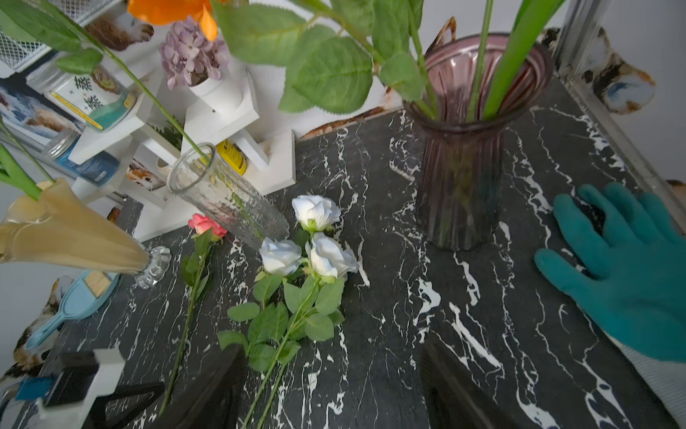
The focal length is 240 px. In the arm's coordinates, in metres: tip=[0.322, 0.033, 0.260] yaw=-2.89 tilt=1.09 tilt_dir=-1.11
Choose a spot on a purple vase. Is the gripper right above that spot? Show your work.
Purple vase: at (463, 167)
Going straight down, the gripper lands at: (408, 377)
Gap right in the image ≈ 0.089 m
Gap up in the image ≈ 0.145 m
Image right, in the arm's axes = (cos(yaw), sin(yaw)) = (cos(-2.89), sin(-2.89)) = (-0.969, -0.249)
Image up, in the arm's axes = (-sin(yaw), cos(yaw)) = (0.249, -0.969)
Move = gap right * image right + gap up * image up = 0.089 * (-0.969, -0.249) + 0.145 * (0.249, -0.969) = (-0.050, -0.163) m
New position = tip + move = (0.322, 0.033) + (-0.050, -0.163) = (0.272, -0.130) m
Length of the move = sqrt((-0.050)^2 + (-0.163)^2) = 0.170 m
Lined up (within 0.02 m)? 0.170 >= 0.02, so no
